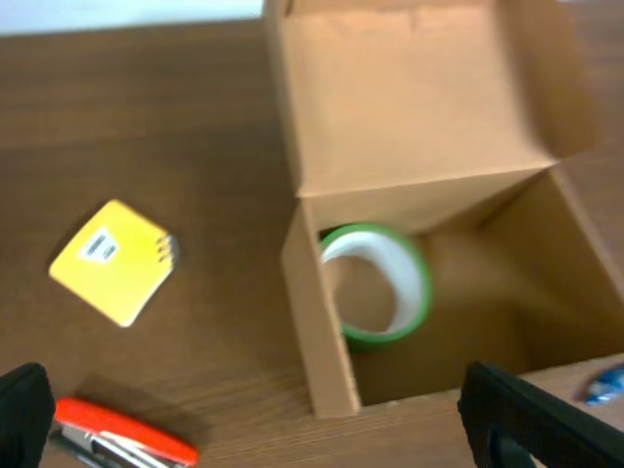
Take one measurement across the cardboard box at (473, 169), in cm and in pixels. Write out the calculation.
Real span ≈ 20.4 cm
Edges: (297, 210), (595, 142)
Apparent span = √((595 - 297)² + (210 - 142)²) = 306 px
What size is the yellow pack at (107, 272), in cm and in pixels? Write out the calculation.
Real span ≈ 8.0 cm
Edges: (86, 301), (146, 220)
Apparent span = √((146 - 86)² + (301 - 220)²) = 101 px
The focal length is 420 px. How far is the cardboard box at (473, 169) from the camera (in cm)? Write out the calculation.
Distance = focal length · real span / apparent span = 420 · 20.4 / 306 = 28.0 cm
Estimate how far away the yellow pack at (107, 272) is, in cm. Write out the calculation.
Distance = focal length · real span / apparent span = 420 · 8.0 / 101 = 33.3 cm
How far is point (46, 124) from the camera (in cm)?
40.7
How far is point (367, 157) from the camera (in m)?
0.286
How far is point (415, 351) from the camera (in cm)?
33.8
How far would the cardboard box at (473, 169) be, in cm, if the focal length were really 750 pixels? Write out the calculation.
Distance = focal length · real span / apparent span = 750 · 20.4 / 306 = 50.0 cm
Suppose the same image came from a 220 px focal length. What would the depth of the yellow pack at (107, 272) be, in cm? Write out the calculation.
Distance = focal length · real span / apparent span = 220 · 8.0 / 101 = 17.4 cm
